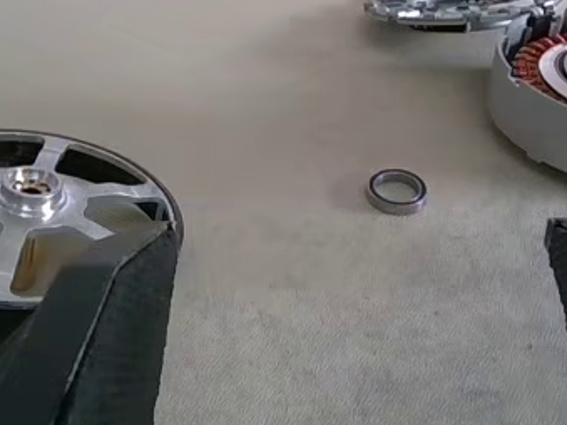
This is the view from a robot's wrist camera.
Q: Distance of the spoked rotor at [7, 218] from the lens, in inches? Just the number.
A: 6.8
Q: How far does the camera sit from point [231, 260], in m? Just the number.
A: 0.202
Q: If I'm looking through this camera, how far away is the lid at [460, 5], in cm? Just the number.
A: 30.6
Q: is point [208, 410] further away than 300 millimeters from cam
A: No
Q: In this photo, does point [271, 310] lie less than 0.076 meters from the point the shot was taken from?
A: No
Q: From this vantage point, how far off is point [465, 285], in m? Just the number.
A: 0.197
